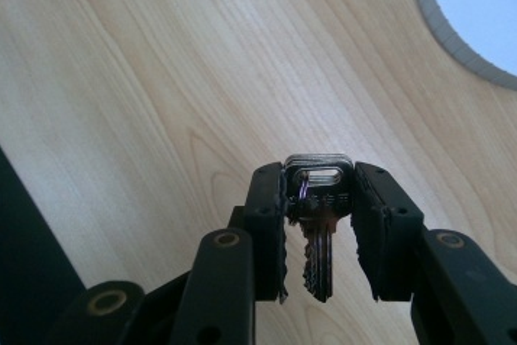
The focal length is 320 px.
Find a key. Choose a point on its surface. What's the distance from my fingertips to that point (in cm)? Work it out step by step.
Where the fingertips would meet: at (316, 189), depth: about 11.2 cm
Key: at (319, 174), depth: about 10.1 cm
Ahead = object depth - fingertip depth = 10.1 - 11.2 = -1.1 cm
Right of the fingertips: about 0.0 cm
Down from the fingertips: about -0.5 cm
Distance = sqrt(ahead^2 + right^2 + down^2) = sqrt((-1.1)^2 + 0.0^2 + (-0.5)^2) = 1.2 cm
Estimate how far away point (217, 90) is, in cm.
20.0
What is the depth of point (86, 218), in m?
0.188
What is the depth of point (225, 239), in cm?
7.2
